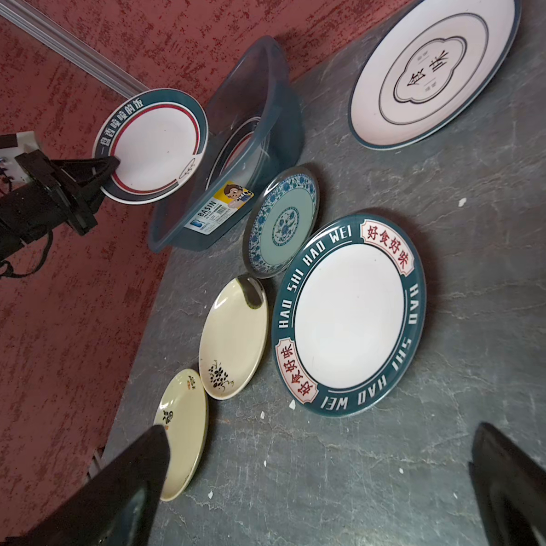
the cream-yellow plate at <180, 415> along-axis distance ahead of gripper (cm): 25.7
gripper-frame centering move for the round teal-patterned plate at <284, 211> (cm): 3.7 left / 4.2 down
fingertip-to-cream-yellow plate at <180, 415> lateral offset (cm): 19.4 left
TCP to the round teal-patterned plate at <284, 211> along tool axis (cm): 36.1
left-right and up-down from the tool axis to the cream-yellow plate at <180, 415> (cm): 19.4 left / 29.8 down
